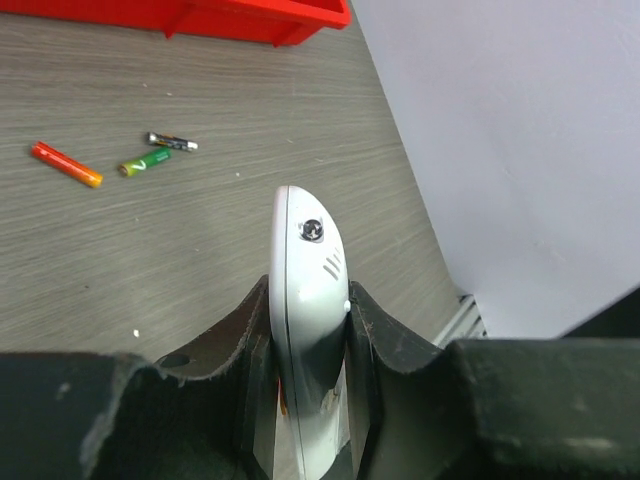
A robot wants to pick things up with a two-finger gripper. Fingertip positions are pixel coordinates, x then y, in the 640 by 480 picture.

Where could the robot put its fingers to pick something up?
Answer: [[136, 123], [168, 175]]

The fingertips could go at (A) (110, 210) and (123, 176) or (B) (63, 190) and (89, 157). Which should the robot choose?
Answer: B

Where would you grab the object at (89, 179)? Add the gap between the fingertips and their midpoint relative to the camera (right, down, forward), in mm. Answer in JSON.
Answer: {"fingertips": [[55, 185], [77, 150]], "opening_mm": 31, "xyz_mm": [-171, -50, 262]}

